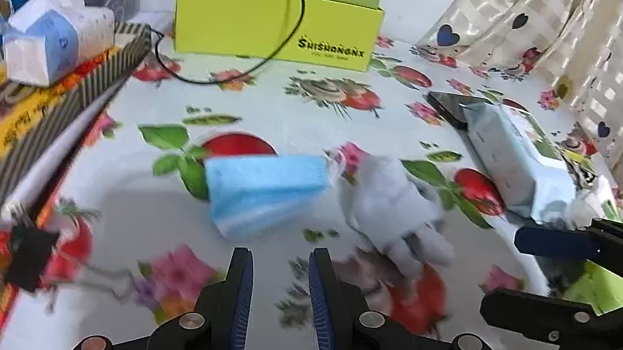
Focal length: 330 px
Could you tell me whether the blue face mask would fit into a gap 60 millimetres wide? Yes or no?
yes

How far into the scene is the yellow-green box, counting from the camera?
Looks like 372 millimetres.

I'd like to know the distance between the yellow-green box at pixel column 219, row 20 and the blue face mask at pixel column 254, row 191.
It's about 268 millimetres.

